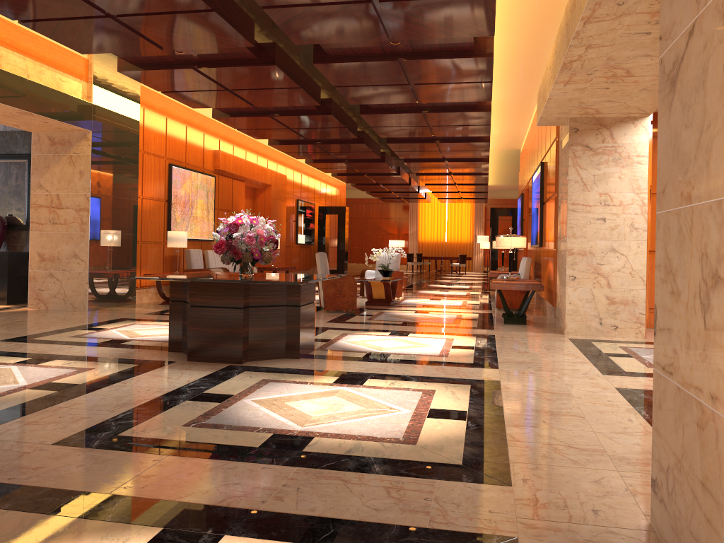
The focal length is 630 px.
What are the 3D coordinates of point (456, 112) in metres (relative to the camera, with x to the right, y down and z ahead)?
(1.53, -2.18, 10.19)

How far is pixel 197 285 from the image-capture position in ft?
18.3

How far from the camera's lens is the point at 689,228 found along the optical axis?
2.02m

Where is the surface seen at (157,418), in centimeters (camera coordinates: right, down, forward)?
(-122, 102, 373)

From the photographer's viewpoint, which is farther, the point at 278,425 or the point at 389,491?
the point at 278,425

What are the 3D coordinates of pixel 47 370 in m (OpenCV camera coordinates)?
(-2.54, 1.00, 5.07)

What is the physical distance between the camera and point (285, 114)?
423 inches

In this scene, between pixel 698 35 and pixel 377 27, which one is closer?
pixel 698 35

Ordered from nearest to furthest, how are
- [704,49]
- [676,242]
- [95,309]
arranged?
[704,49] < [676,242] < [95,309]

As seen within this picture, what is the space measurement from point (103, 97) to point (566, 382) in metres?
8.16

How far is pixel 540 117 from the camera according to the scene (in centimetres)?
788

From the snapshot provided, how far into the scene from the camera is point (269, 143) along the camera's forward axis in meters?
13.8

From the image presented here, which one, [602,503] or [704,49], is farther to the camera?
[602,503]

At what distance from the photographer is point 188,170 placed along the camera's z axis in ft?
41.3

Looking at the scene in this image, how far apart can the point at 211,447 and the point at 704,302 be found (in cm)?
240

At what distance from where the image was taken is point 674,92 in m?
2.21

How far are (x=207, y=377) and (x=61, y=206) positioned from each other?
601cm

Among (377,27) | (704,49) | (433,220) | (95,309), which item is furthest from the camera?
(433,220)

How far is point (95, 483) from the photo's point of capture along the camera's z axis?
270cm

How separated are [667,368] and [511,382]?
282 cm

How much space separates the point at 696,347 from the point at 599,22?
341 cm

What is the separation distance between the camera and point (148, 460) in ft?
9.82

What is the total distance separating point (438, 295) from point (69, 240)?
785 cm
